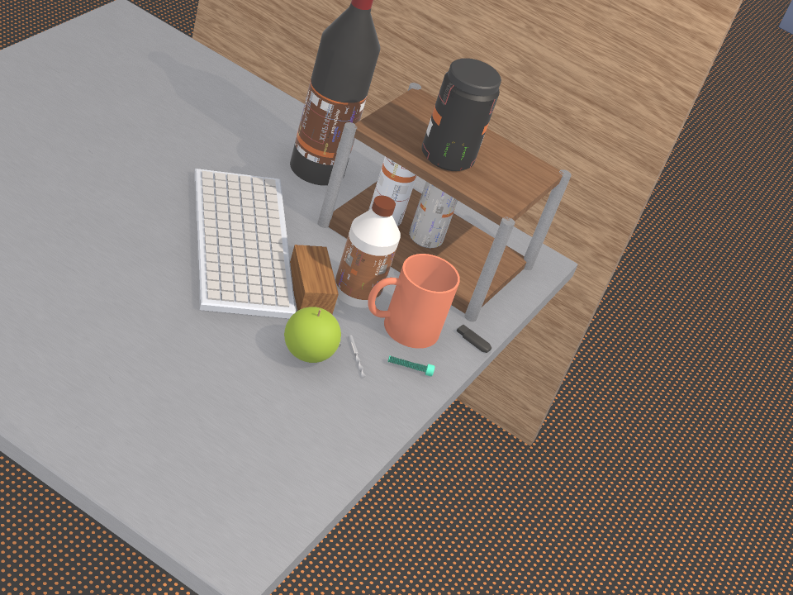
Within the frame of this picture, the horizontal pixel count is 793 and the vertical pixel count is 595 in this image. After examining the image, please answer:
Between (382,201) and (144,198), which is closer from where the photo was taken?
(382,201)

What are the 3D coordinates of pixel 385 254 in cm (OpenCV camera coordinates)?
(-1.5, -5.9, 182.5)

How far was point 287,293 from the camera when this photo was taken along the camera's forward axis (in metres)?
1.839

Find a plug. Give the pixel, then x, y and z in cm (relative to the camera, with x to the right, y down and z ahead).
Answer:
(474,339), at (11.0, 5.9, 188.0)

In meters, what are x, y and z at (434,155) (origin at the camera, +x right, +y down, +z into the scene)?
(0.053, -0.196, 1.857)

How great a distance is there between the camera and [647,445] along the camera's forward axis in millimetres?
2761

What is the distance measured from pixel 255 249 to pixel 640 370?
1.294 metres

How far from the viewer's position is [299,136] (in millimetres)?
2049

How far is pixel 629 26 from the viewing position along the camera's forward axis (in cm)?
214.6

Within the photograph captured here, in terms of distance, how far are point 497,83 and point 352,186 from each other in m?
0.378

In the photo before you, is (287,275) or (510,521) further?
(510,521)

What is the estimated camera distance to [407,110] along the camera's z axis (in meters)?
1.961

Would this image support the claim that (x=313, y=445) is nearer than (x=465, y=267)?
Yes

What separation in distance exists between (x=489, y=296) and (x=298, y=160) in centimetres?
37.1

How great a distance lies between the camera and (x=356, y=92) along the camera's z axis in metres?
1.973

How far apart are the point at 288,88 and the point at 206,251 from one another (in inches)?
31.11

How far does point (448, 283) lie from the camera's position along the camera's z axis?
6.068 ft

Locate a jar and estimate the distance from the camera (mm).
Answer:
(461, 114), 1804 mm

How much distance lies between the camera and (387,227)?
1811mm
